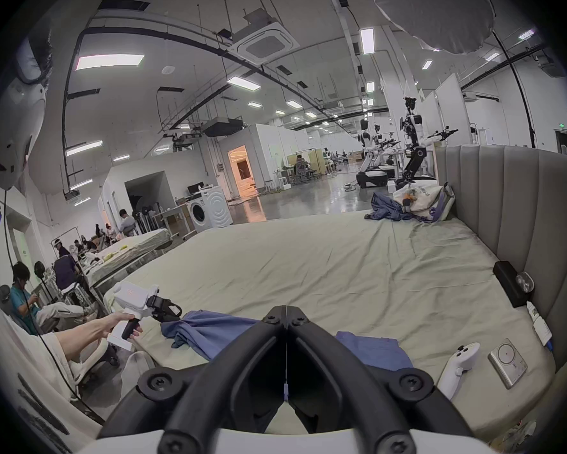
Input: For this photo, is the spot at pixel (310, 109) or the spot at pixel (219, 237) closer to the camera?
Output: The spot at pixel (219, 237)
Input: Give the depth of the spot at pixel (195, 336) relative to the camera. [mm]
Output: Around 383 millimeters
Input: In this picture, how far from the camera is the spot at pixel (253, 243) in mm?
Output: Around 1012 millimeters
